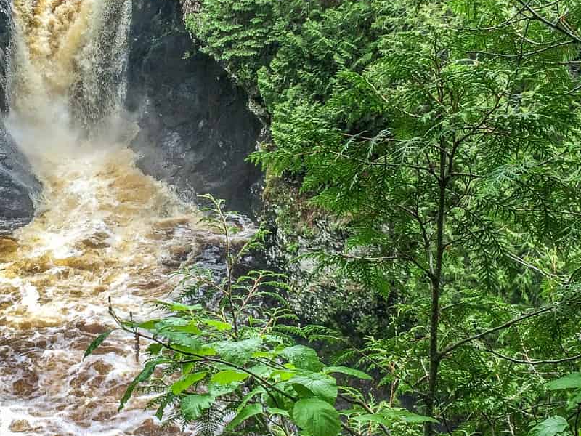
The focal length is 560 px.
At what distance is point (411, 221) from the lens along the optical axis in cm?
206

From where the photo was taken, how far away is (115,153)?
13.7 metres

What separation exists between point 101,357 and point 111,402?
0.94 metres

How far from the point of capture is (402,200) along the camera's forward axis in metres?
1.91

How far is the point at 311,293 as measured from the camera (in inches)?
294

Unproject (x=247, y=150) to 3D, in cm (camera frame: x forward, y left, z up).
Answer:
(1085, 87, 135)

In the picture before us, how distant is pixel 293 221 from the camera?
858 centimetres

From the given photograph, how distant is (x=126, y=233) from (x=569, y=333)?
385 inches

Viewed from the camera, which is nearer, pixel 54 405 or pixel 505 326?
pixel 505 326

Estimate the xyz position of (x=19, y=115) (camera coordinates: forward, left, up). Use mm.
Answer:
(13118, 6655, 2511)

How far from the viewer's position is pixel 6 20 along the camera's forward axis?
42.8 ft

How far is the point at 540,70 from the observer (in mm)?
1825

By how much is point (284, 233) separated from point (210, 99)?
4738 mm

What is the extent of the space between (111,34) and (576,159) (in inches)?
546

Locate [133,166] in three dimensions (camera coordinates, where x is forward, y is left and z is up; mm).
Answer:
(13225, 3798, 1254)

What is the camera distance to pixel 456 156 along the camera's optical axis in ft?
6.37

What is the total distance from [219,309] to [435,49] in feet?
3.96

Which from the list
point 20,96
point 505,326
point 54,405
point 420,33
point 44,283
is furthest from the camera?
point 20,96

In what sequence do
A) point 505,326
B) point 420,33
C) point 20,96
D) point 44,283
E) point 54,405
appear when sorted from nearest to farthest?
point 505,326, point 420,33, point 54,405, point 44,283, point 20,96

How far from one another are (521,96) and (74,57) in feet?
45.1

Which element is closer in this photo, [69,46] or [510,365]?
[510,365]

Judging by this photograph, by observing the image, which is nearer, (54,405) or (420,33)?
(420,33)

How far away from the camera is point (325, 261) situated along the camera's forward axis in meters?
2.20
